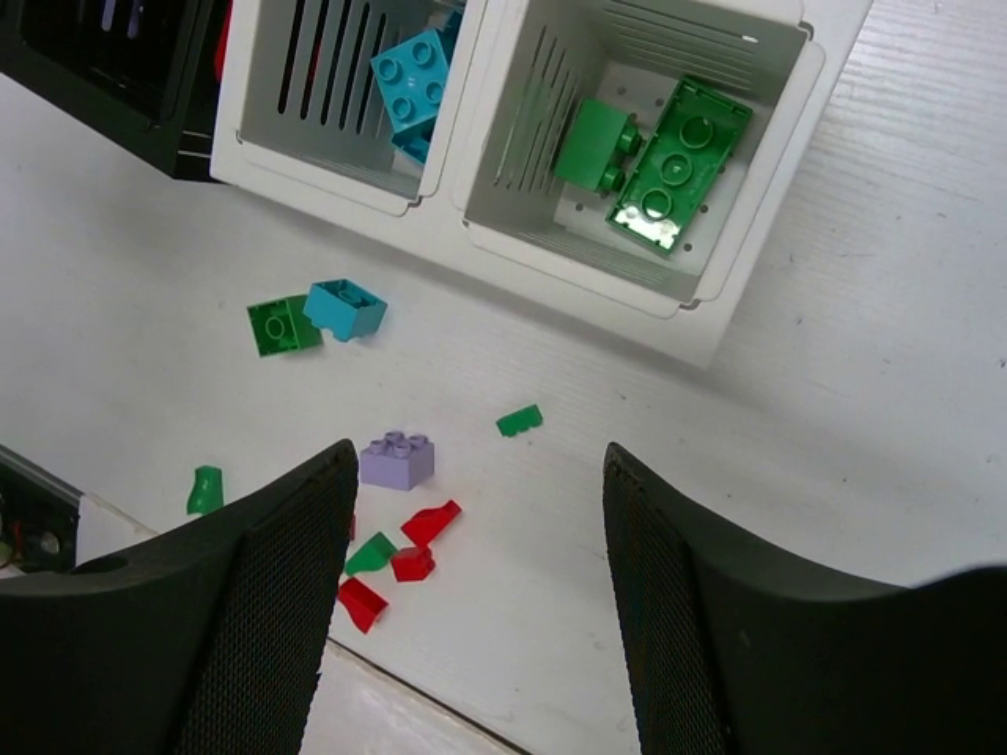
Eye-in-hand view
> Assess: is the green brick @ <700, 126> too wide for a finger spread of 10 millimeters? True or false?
true
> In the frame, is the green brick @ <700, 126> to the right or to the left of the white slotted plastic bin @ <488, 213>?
right
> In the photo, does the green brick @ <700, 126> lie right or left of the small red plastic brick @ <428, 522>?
right
